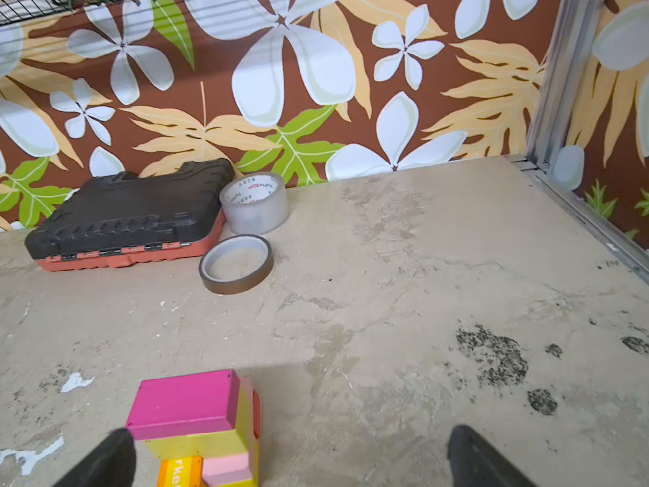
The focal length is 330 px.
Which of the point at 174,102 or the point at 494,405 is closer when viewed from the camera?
the point at 494,405

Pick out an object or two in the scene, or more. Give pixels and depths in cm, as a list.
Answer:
- magenta block (182, 403): 18.0 cm

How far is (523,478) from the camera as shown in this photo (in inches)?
2.88

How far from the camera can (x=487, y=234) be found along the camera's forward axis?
0.410m

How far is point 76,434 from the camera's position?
262 mm

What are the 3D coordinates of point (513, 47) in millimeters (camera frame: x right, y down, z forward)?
(259, -255, 509)

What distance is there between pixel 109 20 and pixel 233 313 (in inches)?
16.77

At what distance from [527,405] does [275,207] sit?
33.2cm

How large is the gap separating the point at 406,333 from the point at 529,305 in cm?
11.3

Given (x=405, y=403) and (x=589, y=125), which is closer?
(x=405, y=403)

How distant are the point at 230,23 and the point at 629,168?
53.2 centimetres

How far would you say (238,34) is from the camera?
469 millimetres

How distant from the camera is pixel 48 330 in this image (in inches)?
14.14

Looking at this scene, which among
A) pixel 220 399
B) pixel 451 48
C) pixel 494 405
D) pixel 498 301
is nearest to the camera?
pixel 220 399

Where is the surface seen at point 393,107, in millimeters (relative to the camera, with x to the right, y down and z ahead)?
(104, -196, 540)

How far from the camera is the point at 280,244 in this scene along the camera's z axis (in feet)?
1.432

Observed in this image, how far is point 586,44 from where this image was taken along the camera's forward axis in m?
0.483

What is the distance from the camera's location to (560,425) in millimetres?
244
